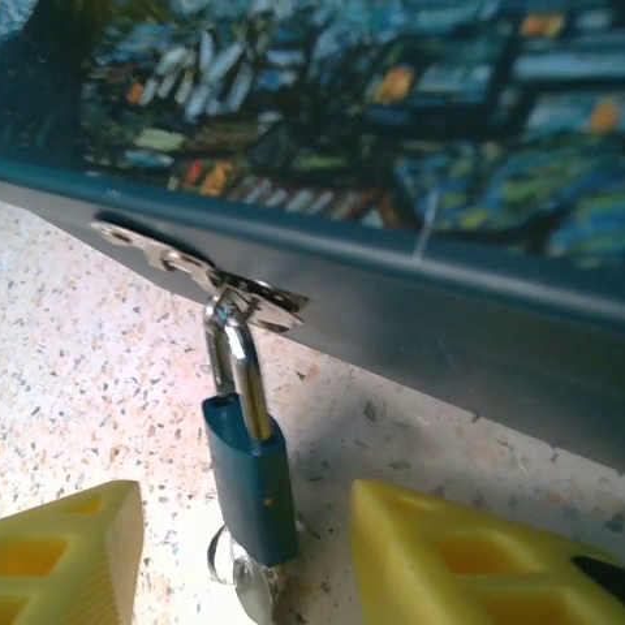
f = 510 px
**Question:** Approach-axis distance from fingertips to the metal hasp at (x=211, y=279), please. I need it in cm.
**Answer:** 1.2 cm.

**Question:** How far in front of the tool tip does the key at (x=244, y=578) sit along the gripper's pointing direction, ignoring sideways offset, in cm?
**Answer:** 0.6 cm.

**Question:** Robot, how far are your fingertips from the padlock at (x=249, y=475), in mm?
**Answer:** 10 mm.

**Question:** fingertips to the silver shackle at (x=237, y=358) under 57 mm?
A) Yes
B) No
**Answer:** A

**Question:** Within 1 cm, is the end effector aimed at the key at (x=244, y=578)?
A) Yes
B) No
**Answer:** B

